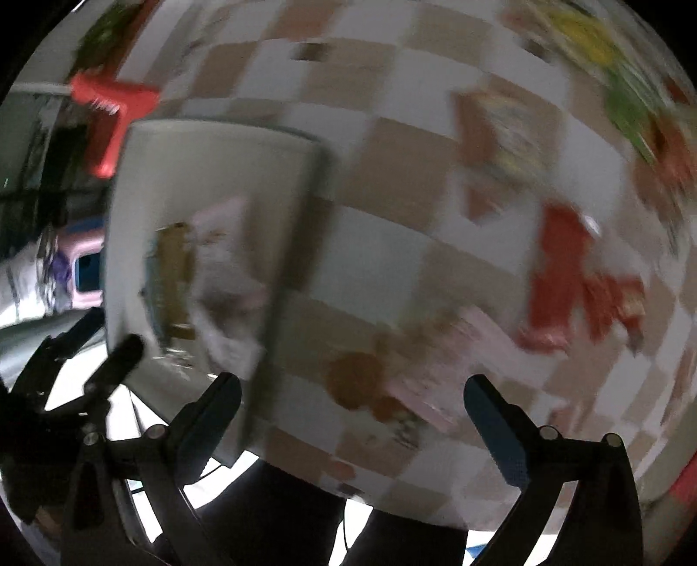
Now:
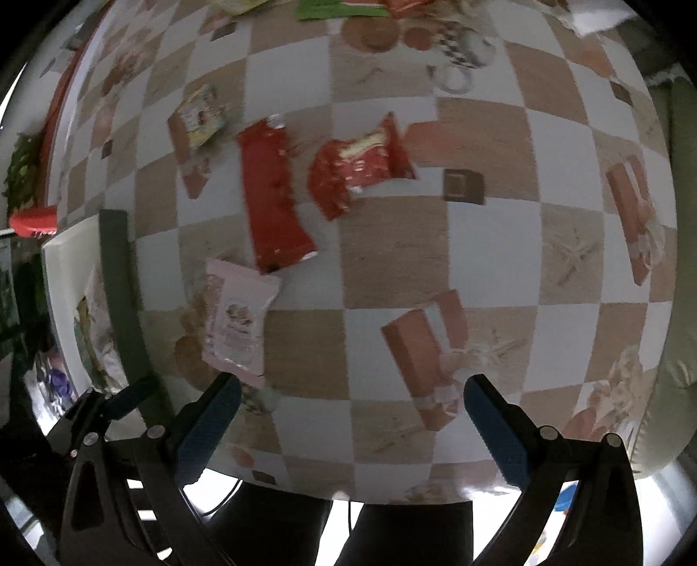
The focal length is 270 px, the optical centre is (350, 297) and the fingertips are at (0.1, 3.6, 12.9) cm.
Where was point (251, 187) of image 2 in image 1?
[553, 269]
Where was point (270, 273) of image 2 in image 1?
[523, 350]
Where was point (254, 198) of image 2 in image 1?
[553, 282]
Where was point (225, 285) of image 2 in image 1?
[479, 341]
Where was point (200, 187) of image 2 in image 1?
[480, 213]
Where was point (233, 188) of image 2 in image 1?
[520, 247]
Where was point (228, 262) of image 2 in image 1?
[491, 320]
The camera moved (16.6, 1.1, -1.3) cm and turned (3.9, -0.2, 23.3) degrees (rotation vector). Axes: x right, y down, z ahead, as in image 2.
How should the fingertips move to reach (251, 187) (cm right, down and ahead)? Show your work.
Match in image 1: (553, 269)
Lens distortion: too large to triangulate
Estimated depth ~ 14.3 cm
Right of the camera ~ -5.9 cm
Down from the camera ~ -6.5 cm
Offset = (right, down, depth) - fingertips = (-5.9, -6.5, 14.3) - (0.1, 3.6, 12.9) = (-6.0, -10.1, 1.4) cm
Between the fingers? no
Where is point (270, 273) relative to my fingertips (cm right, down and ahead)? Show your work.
Match in image 1: (523, 350)
Lens distortion: too large to triangulate
Estimated depth ~ 16.7 cm
Right of the camera ~ -5.1 cm
Down from the camera ~ -1.5 cm
Offset = (right, down, depth) - fingertips = (-5.1, -1.5, 16.7) - (0.1, 3.6, 12.9) = (-5.2, -5.1, 3.8) cm
Between the fingers? no
